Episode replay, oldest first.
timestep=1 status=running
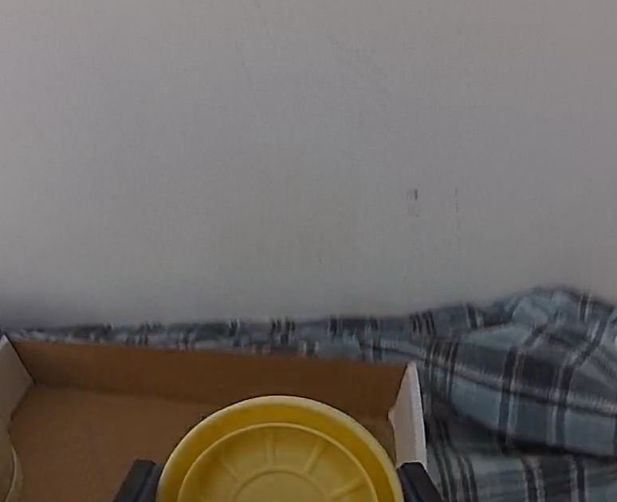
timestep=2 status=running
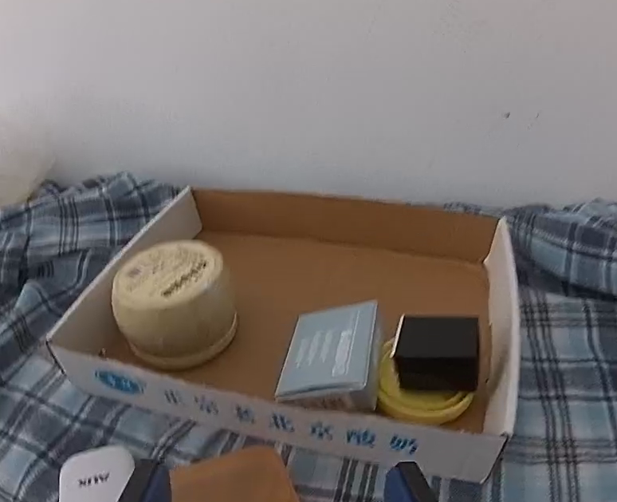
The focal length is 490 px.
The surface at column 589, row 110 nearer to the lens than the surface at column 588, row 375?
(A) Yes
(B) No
B
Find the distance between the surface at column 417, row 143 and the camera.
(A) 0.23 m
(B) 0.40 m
B
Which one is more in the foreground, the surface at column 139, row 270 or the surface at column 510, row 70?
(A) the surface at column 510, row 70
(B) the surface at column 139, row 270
B
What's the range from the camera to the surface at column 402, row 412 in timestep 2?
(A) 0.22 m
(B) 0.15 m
A
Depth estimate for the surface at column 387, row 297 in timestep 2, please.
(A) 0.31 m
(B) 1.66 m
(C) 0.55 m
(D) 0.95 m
A
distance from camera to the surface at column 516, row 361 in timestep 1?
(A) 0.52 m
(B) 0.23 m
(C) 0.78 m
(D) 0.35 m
B
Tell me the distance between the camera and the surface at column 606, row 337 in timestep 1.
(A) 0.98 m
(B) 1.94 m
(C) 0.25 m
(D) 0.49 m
C
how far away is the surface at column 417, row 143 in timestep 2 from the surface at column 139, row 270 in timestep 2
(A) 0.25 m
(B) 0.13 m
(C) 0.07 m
A
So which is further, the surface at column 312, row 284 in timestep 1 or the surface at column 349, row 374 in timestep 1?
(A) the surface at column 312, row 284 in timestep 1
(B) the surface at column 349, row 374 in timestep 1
A
